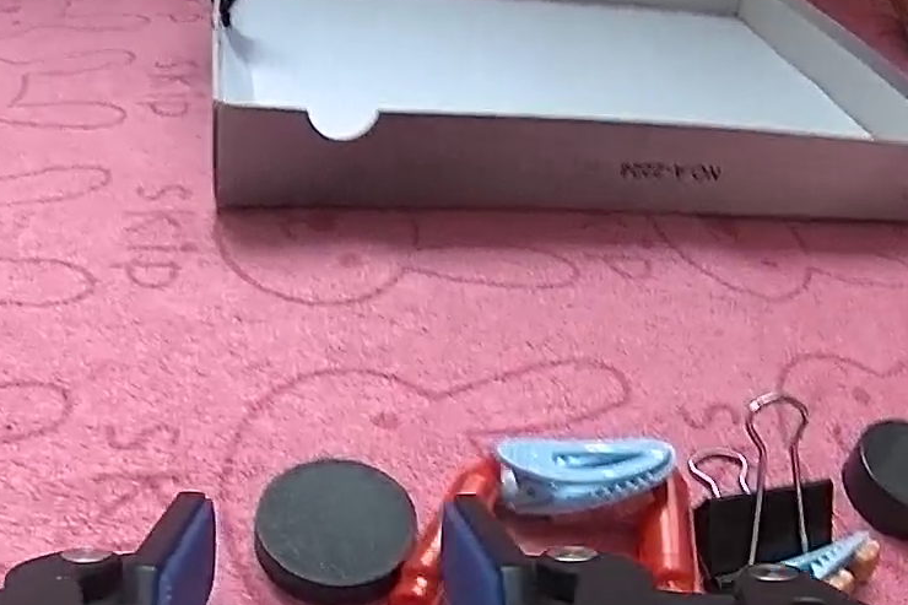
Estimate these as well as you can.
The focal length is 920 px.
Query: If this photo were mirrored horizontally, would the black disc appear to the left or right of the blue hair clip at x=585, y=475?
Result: right
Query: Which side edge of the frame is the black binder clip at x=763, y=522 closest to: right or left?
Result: right
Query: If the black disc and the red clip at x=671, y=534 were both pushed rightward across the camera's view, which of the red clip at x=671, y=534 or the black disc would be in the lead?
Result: the red clip
